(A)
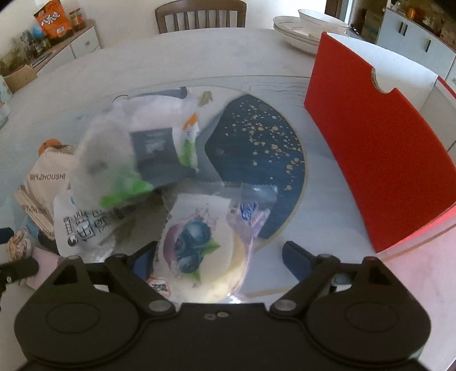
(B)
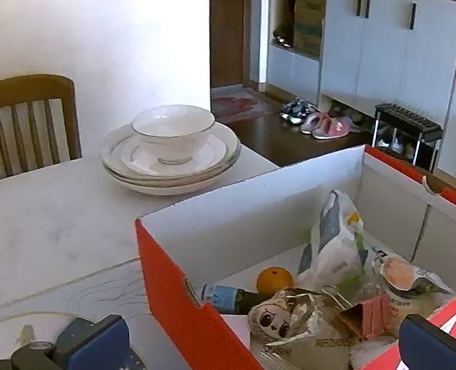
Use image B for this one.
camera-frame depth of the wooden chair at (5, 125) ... 113.0 cm
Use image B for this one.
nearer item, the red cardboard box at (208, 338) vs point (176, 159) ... the red cardboard box at (208, 338)
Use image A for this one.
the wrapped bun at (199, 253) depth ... 11.3 cm
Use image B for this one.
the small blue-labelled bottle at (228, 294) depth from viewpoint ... 37.9 cm
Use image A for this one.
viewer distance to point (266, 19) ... 85.2 cm
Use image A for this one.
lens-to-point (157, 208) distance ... 17.9 cm
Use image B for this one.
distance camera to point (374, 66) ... 226.1 cm
